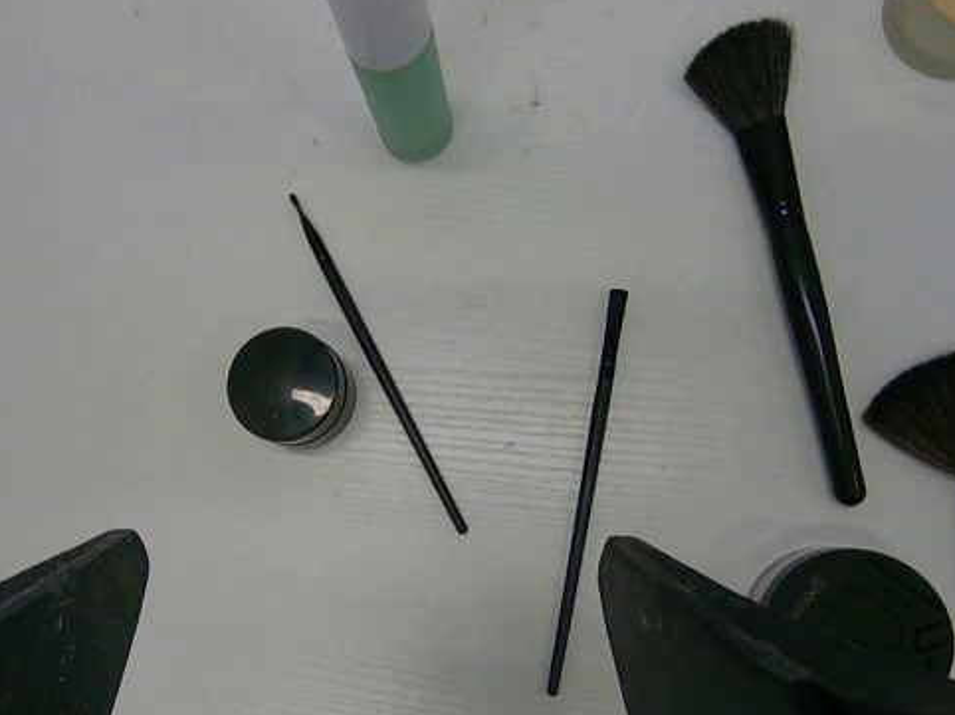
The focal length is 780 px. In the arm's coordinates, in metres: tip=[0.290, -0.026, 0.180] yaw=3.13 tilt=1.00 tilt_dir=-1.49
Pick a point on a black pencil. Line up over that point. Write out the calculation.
Black pencil: at (331, 272)
Where the gripper would land: (443, 550)
Offset right in the picture ≈ -0.046 m
Offset up in the picture ≈ 0.117 m
Picture right, in the arm's axes = (cos(yaw), sin(yaw)) = (cos(3.13), sin(3.13)) = (-1.000, 0.012)
Picture up, in the arm's axes = (-sin(yaw), cos(yaw)) = (-0.012, -1.000)
Move = offset right × picture right + offset up × picture up = -0.046 × (-1.000, 0.012) + 0.117 × (-0.012, -1.000) = (0.045, -0.118) m
New position = tip + move = (0.290, -0.026) + (0.045, -0.118) = (0.335, -0.144) m
Length of the move = √(0.045² + (-0.118)²) = 0.126 m
Lined up before the move (within 0.02 m)? 0.126 ≥ 0.02, so no
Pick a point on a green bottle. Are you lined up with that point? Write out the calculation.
Green bottle: at (379, 8)
Where the gripper would land: (443, 550)
Offset right in the picture ≈ -0.010 m
Offset up in the picture ≈ 0.161 m
Picture right, in the arm's axes = (cos(yaw), sin(yaw)) = (cos(3.13), sin(3.13)) = (-1.000, 0.012)
Picture up, in the arm's axes = (-sin(yaw), cos(yaw)) = (-0.012, -1.000)
Move = offset right × picture right + offset up × picture up = -0.010 × (-1.000, 0.012) + 0.161 × (-0.012, -1.000) = (0.008, -0.161) m
New position = tip + move = (0.290, -0.026) + (0.008, -0.161) = (0.298, -0.187) m
Length of the move = √(0.008² + (-0.161)²) = 0.161 m
Lined up (within 0.02 m)? 0.161 ≥ 0.02, so no
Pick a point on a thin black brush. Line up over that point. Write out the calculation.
Thin black brush: at (740, 74)
Where the gripper would land: (443, 550)
Offset right in the picture ≈ 0.117 m
Offset up in the picture ≈ 0.183 m
Picture right, in the arm's axes = (cos(yaw), sin(yaw)) = (cos(3.13), sin(3.13)) = (-1.000, 0.012)
Picture up, in the arm's axes = (-sin(yaw), cos(yaw)) = (-0.012, -1.000)
Move = offset right × picture right + offset up × picture up = 0.117 × (-1.000, 0.012) + 0.183 × (-0.012, -1.000) = (-0.119, -0.182) m
New position = tip + move = (0.290, -0.026) + (-0.119, -0.182) = (0.171, -0.208) m
Length of the move = √((-0.119)² + (-0.182)²) = 0.217 m
Lined up before the move (within 0.02 m)? 0.217 ≥ 0.02, so no
